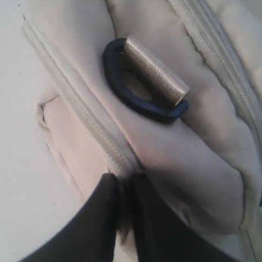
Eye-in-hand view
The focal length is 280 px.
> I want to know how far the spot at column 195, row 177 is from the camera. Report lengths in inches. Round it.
5 inches
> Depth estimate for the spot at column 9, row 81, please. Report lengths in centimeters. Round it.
30 centimeters
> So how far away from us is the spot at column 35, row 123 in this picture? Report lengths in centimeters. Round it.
30 centimeters
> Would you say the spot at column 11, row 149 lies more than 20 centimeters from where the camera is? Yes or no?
Yes
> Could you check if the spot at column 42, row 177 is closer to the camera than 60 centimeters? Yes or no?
Yes
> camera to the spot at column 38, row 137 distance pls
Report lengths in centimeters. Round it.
30 centimeters
